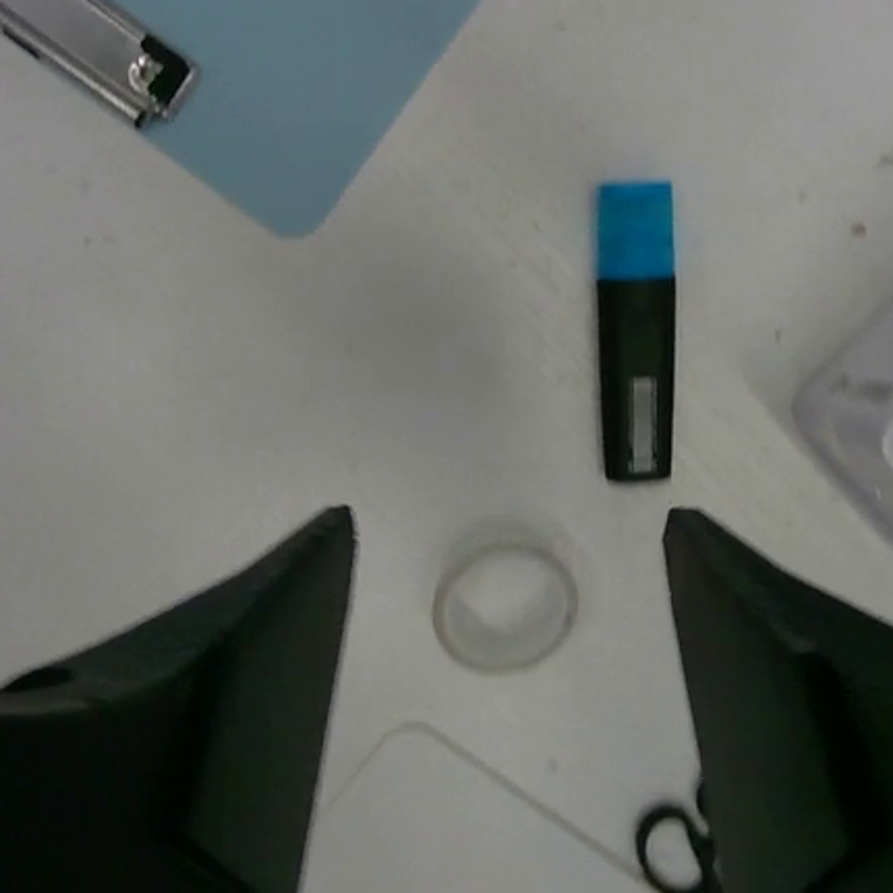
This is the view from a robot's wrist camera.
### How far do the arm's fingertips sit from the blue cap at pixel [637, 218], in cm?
15.8cm.

